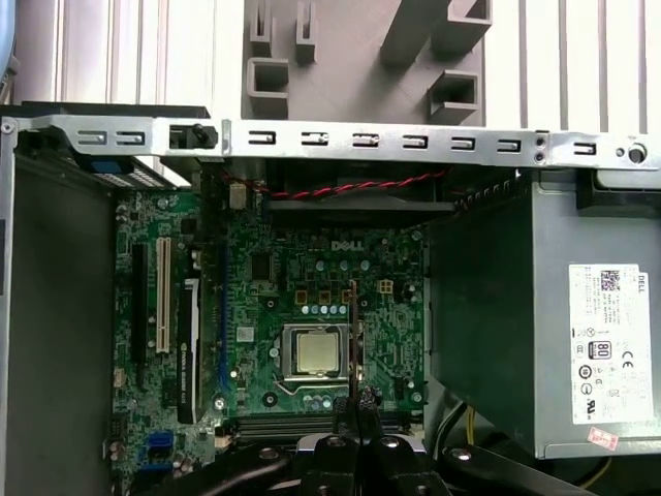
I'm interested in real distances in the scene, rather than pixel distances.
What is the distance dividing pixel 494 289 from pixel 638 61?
0.31 m

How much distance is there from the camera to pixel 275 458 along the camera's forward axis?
0.10 meters

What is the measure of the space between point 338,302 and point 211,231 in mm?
116

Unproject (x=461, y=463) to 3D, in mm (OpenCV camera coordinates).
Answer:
(33, 53, 102)

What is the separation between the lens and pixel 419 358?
1.095 ft

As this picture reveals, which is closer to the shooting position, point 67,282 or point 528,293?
point 528,293

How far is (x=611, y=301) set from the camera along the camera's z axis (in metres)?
0.20

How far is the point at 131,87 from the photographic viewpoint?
33.2 centimetres

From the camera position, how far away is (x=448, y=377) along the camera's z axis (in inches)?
11.96

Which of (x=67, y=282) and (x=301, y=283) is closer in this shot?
(x=67, y=282)

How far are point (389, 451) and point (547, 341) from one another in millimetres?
128

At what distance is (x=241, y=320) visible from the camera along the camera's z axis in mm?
321

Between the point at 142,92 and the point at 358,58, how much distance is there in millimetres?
183

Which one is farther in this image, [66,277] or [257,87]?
[257,87]

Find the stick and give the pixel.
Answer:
(354,332)

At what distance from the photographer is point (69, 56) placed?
0.33m

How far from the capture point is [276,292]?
0.33 m

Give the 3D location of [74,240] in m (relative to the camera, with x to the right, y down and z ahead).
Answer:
(-0.164, -0.008, 0.259)
